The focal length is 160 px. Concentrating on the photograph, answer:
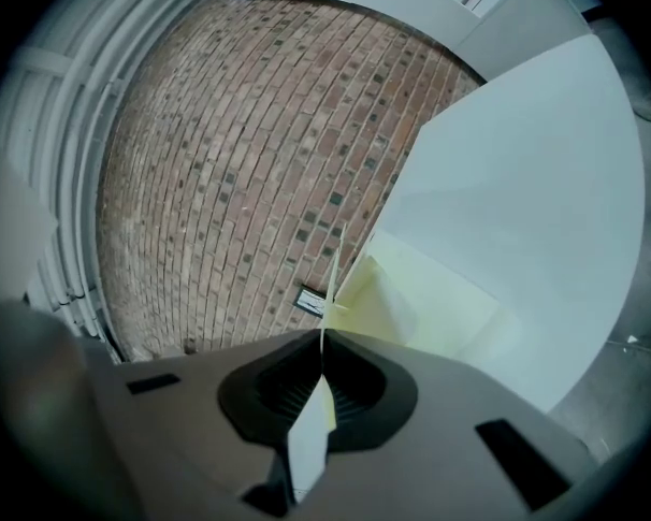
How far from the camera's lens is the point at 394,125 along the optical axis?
48.5 centimetres

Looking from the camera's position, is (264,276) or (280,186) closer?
(280,186)

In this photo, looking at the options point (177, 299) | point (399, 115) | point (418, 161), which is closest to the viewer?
point (418, 161)

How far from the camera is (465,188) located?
0.214 meters

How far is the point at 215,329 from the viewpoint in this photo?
783mm

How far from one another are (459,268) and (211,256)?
842 mm

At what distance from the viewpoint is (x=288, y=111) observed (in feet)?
1.544

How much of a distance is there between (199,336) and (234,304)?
0.429 metres

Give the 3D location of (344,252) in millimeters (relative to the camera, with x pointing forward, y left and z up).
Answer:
(648, -75, 30)

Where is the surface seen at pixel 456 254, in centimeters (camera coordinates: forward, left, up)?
(20.4, -19.5, 0.8)

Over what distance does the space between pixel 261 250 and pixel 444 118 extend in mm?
799

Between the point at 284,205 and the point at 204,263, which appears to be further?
the point at 204,263

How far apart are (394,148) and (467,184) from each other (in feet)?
1.400

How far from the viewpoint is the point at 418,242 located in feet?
1.003

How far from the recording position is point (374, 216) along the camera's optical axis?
0.601m

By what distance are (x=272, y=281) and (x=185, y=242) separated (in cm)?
46.9

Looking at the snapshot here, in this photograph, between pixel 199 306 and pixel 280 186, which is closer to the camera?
pixel 280 186

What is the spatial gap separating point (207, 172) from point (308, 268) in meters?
0.591

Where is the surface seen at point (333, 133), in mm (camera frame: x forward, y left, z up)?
(504, -29, 468)

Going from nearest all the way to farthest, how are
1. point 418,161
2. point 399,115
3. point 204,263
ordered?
point 418,161
point 399,115
point 204,263

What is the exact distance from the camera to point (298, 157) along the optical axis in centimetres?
53.2

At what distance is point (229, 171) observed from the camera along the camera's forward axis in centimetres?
53.9

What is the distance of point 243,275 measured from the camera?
67.8 cm
